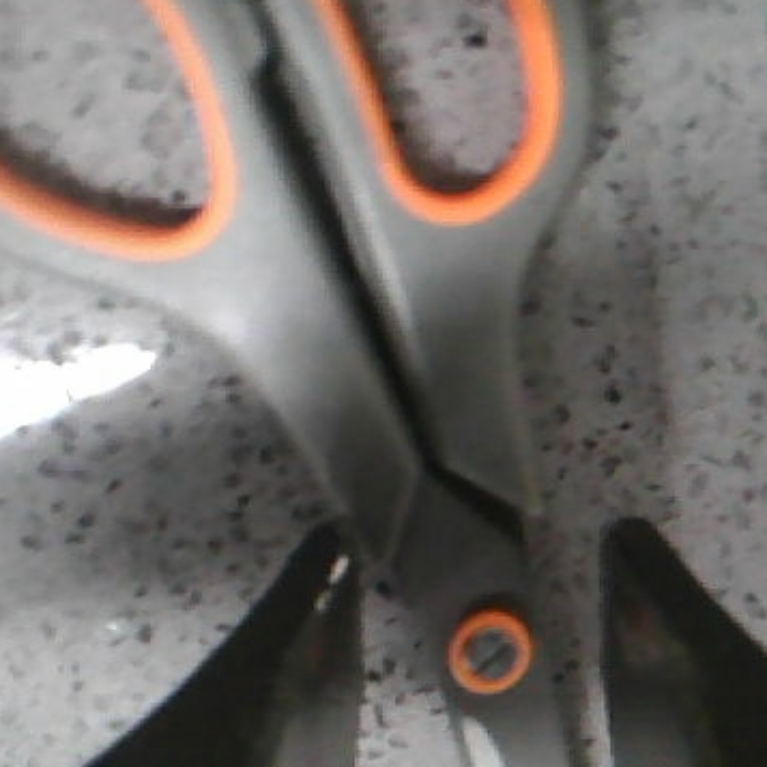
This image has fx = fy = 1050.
Q1. Is the scissors near <308, 314> within 2 inches of the gripper's line of approach?
A1. yes

Q2. tcp to the scissors near <308, 314> along the approach axis, how far
A2. The approach depth from the fingertips to the scissors near <308, 314> is about 0.6 inches.

